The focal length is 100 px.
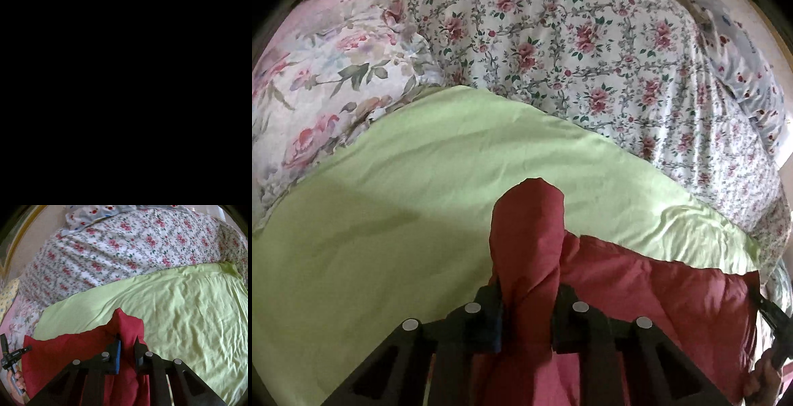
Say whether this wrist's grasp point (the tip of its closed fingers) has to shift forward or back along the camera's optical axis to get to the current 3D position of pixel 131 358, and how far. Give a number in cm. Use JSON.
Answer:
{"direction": "back", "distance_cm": 3.4}

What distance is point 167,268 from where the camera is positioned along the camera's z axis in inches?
13.98

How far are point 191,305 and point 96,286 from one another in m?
0.385

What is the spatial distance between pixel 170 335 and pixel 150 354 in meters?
0.169

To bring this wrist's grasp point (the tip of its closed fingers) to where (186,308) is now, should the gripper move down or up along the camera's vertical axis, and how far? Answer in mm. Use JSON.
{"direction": "up", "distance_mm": 41}

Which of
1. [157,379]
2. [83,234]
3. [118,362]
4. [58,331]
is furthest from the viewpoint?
[58,331]

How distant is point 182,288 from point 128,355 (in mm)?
297

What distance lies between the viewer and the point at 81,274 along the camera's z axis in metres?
0.369

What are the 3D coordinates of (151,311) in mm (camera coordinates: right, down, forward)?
(78, 4, 278)

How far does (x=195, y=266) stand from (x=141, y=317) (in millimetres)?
347

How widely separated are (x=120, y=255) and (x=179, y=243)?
0.270 meters

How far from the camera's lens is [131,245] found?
31.1cm

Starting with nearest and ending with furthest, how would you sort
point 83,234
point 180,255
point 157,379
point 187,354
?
point 157,379 < point 187,354 < point 83,234 < point 180,255

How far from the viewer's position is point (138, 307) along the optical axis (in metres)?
0.304

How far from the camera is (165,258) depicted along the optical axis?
0.331m

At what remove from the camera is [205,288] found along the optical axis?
0.241 meters

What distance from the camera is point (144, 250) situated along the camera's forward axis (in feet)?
1.054

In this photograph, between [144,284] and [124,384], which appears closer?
[124,384]

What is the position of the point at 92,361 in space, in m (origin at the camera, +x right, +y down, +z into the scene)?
(-0.026, 0.041, 0.065)

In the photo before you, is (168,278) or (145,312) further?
(168,278)

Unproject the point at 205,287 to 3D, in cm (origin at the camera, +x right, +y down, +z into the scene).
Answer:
(28.5, -8.1, 24.2)

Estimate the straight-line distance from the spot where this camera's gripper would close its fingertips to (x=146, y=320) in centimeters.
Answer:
15.3

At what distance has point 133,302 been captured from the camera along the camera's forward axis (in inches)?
12.65

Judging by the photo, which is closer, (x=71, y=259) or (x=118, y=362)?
(x=118, y=362)

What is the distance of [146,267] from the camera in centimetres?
36.2

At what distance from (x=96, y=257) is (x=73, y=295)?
22.9cm

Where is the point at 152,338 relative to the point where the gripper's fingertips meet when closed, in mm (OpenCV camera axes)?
(67, 34, 103)
